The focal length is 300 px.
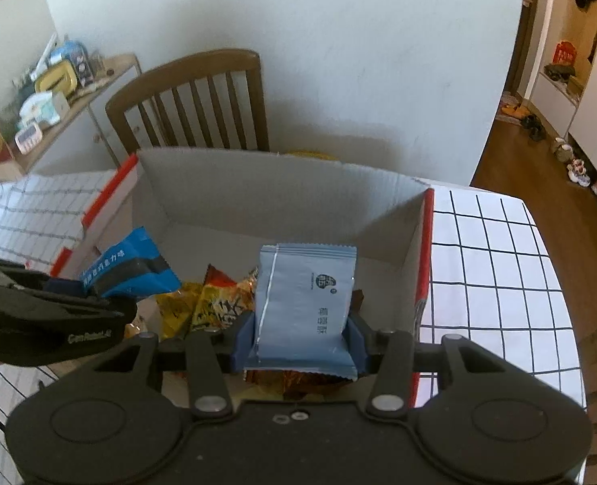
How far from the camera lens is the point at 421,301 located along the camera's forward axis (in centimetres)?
15.7

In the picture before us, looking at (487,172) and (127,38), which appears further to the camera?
(487,172)

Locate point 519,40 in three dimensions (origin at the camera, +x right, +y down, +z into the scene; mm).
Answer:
(1873, -1738, 1581)

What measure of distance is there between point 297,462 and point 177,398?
0.23 metres

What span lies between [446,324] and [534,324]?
110mm

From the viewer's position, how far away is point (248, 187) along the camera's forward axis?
26.7cm

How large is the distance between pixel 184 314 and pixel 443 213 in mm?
297

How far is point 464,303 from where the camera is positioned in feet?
0.85

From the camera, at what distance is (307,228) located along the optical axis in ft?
0.94

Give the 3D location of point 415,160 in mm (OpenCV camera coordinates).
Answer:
(468, -331, 1103)

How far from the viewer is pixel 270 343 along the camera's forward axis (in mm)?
131

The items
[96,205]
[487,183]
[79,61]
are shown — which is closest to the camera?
[96,205]

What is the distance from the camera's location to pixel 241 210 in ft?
0.96

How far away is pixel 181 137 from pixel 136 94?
0.22 meters

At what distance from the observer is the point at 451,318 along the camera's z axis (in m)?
0.25

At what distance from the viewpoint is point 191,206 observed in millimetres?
311

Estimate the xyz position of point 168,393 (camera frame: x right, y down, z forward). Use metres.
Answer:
(-0.115, 0.133, 0.224)

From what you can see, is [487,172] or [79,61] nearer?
[79,61]

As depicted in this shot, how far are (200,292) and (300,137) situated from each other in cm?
96.2

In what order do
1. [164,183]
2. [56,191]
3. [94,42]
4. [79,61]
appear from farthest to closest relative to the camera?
[94,42]
[79,61]
[56,191]
[164,183]

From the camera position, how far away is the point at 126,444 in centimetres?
3.9

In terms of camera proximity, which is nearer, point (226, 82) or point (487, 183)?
point (226, 82)

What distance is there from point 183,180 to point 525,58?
2962mm
